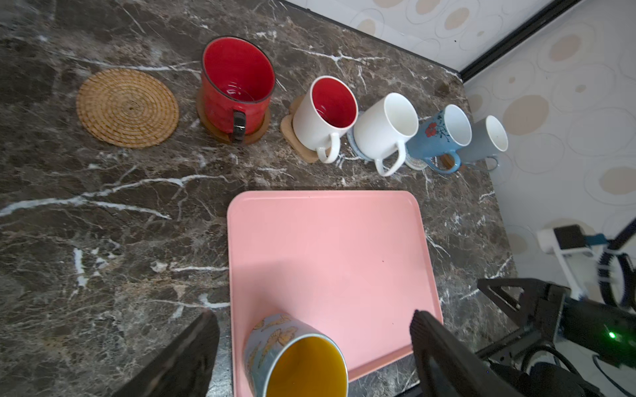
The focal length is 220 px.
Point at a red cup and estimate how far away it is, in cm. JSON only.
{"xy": [237, 76], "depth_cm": 33.4}
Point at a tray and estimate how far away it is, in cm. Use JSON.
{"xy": [330, 261], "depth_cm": 36.5}
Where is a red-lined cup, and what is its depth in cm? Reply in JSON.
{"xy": [321, 135], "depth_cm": 34.7}
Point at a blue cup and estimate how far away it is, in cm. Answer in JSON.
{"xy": [445, 134], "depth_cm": 42.0}
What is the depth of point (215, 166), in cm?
32.5
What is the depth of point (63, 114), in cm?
26.3
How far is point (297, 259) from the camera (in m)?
0.341
